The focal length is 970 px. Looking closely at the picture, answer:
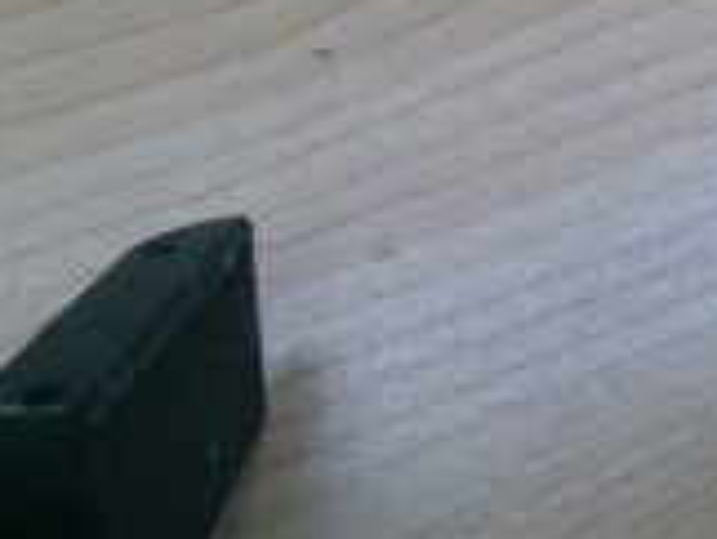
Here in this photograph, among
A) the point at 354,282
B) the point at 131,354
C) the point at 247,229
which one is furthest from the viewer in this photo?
the point at 354,282

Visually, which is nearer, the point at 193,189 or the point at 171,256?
the point at 171,256

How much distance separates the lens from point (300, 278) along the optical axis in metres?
0.12

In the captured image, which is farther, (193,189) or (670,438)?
(193,189)

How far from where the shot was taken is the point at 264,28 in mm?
134

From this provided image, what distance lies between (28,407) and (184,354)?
0.050 feet

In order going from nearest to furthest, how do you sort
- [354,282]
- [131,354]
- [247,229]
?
[131,354], [247,229], [354,282]

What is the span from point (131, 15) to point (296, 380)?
59mm

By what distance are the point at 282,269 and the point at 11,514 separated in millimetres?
56

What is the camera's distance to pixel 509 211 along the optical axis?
0.12 meters

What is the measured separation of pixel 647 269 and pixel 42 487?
0.239 feet

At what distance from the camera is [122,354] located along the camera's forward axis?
0.07m

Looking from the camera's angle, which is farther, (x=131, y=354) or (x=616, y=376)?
(x=616, y=376)

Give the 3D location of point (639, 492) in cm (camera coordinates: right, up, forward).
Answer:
(3.0, -2.4, 10.2)

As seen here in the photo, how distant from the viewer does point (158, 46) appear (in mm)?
135

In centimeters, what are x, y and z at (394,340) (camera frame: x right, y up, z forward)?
(0.5, -0.8, 11.3)

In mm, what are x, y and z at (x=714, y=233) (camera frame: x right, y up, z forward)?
(43, 4, 113)

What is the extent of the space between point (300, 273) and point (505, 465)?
33 mm

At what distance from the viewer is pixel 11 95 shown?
5.30 inches

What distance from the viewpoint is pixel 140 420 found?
71mm

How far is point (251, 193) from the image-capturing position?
124mm

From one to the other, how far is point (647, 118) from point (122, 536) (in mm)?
83

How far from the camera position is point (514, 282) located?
0.11 m
